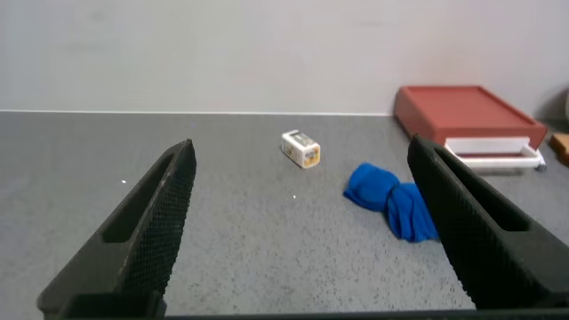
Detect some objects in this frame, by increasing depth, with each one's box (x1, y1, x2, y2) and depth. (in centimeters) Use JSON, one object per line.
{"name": "blue cloth", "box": [344, 164, 438, 242], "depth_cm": 44.5}
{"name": "small white box", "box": [281, 130, 321, 169], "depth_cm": 53.0}
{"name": "brown wooden block", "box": [549, 133, 569, 166], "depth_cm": 57.1}
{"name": "red box", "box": [395, 86, 547, 149], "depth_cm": 57.8}

